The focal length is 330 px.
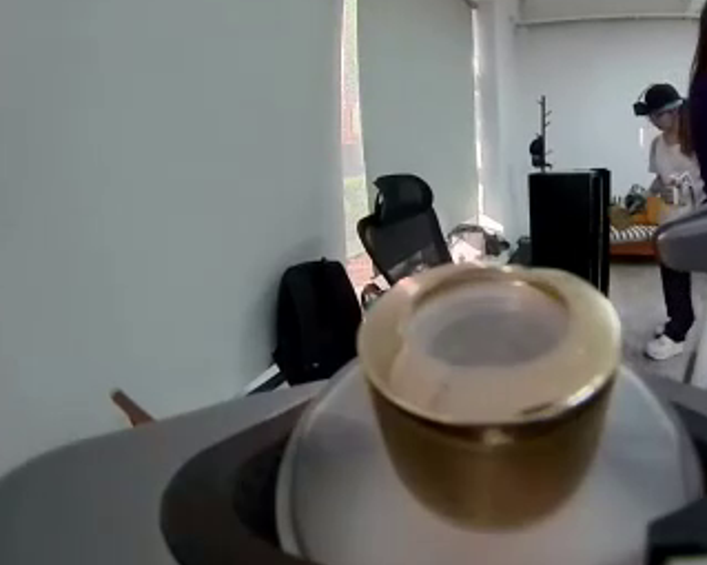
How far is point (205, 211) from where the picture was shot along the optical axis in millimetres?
1031

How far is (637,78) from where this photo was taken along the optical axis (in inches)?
91.33

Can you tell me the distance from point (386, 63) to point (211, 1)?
100.6 centimetres

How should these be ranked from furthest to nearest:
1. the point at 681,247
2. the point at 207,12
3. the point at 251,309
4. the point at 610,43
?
the point at 610,43 → the point at 251,309 → the point at 207,12 → the point at 681,247

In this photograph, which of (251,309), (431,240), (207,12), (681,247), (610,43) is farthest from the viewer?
(610,43)

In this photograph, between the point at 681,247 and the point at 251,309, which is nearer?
the point at 681,247

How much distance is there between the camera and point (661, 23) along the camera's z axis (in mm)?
1899

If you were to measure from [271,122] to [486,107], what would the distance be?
2327mm

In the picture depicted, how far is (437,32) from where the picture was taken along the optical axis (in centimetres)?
193.1

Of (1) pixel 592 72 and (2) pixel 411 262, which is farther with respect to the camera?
(1) pixel 592 72

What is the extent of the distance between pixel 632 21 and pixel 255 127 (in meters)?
4.183

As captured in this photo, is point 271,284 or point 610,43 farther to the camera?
point 610,43

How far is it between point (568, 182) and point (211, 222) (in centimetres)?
164.5

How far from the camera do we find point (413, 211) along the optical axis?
1399 millimetres

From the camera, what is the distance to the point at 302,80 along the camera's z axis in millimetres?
1206

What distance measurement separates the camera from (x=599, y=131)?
279.2cm

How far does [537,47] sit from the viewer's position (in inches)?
113.22

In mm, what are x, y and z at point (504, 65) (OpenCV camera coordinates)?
(1342, -2141, 2606)

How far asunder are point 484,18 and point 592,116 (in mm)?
1728

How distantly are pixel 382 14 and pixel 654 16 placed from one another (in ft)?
11.280

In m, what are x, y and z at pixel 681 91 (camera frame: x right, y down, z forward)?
(3.440, -2.051, 2.053)

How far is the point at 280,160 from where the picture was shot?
3.982 ft

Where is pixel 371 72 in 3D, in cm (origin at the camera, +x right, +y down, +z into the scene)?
(2.4, -102.4, 149.0)
